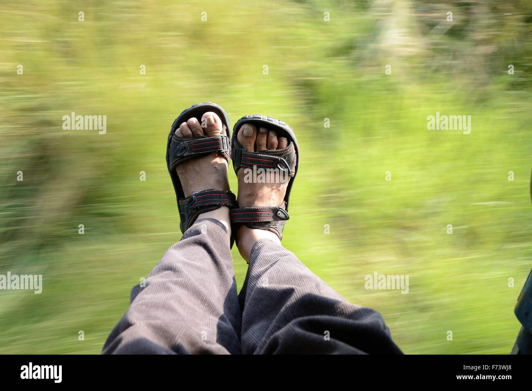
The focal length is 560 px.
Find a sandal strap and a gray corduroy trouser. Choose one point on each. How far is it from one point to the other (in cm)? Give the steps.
Sandal strap: at (262, 160), depth ~ 97.7 cm
Gray corduroy trouser: at (244, 316), depth ~ 69.7 cm
Difference in the image plane ~ 21.4 cm
Depth difference = 97.7 - 69.7 = 28.0 cm
Distance = sqrt(difference in the image plane**2 + depth difference**2) = sqrt(21.4**2 + 28.0**2) = 35.2 cm
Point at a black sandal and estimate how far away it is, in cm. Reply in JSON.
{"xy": [196, 151], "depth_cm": 97.9}
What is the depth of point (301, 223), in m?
0.987
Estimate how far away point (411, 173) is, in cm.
100.9
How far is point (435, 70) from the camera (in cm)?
106.4
